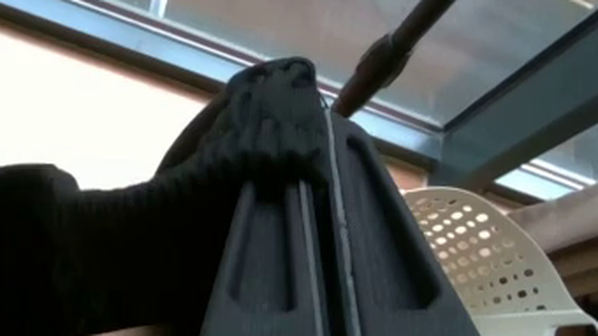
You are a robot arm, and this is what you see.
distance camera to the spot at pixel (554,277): 4 ft
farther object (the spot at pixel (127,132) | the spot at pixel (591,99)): the spot at pixel (127,132)
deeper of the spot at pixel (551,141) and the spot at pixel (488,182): the spot at pixel (488,182)
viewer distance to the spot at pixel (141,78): 4 ft
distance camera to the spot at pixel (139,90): 4 ft
